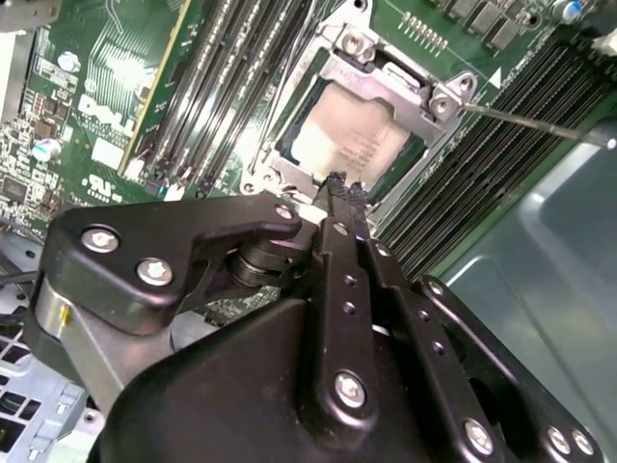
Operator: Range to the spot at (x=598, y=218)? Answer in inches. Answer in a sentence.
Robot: The spot at (x=598, y=218) has a depth from the camera of 6.1 in.
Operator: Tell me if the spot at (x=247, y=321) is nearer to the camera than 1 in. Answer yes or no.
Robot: No.
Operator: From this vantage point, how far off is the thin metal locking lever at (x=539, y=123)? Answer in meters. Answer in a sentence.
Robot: The thin metal locking lever at (x=539, y=123) is at a depth of 0.122 m.
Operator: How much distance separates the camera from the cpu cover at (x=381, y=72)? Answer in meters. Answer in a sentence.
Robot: Seen from the camera, the cpu cover at (x=381, y=72) lies at a depth of 0.153 m.
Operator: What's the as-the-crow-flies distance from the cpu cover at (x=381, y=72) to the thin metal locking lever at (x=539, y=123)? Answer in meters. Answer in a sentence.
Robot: The real-world distance between the cpu cover at (x=381, y=72) and the thin metal locking lever at (x=539, y=123) is approximately 0.062 m.
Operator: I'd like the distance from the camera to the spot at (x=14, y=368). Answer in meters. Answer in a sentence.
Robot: Relative to the camera, the spot at (x=14, y=368) sits at a depth of 0.219 m.
